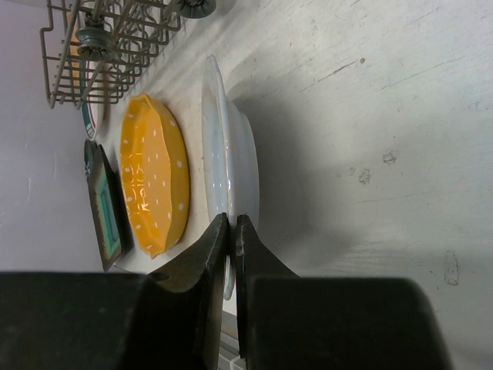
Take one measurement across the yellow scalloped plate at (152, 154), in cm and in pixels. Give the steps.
True size ≈ 17.7 cm
Edge pixels: (147, 96), (161, 252)
Apparent size = √((161 - 147)² + (252 - 96)²) = 157 px
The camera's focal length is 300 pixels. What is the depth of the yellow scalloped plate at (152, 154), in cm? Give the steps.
Depth = focal length · true size / apparent size = 300 · 17.7 / 157 = 33.8 cm
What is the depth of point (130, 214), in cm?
43.1
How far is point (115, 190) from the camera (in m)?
0.55
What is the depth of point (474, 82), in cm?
10.7
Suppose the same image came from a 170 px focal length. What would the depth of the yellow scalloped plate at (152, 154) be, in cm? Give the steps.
Depth = focal length · true size / apparent size = 170 · 17.7 / 157 = 19.2 cm
